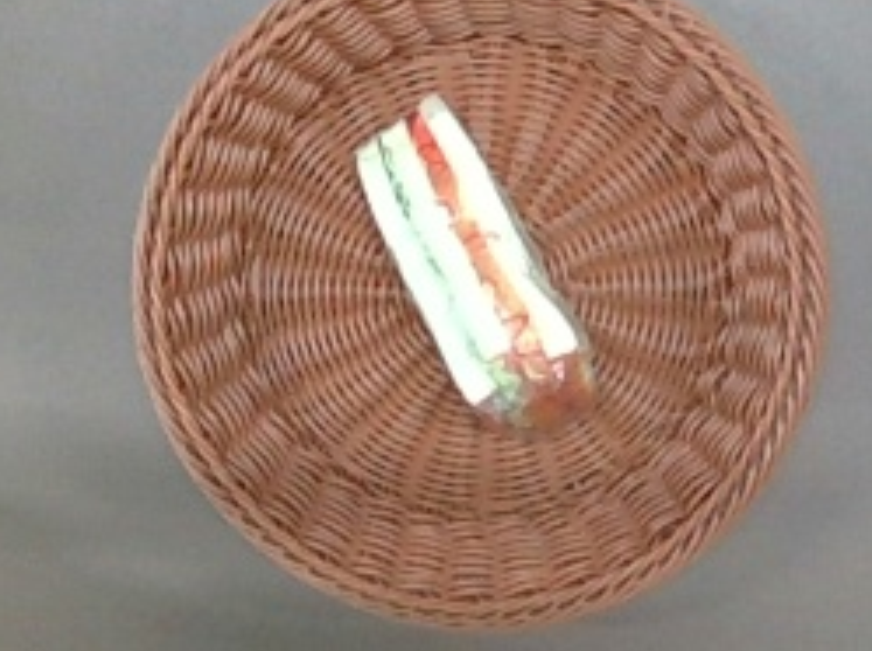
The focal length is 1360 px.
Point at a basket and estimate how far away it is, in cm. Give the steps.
Position in the image: (639, 148)
Edges: (237, 39), (727, 529)
Size in pixels = √((727 - 237)² + (529 - 39)²) = 693 px
True size ≈ 29.3 cm
Distance = focal length · true size / size in pixels = 1360 · 29.3 / 693 = 57.5 cm
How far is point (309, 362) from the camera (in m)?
0.62
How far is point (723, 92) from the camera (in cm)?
56.8
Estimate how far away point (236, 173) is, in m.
0.59
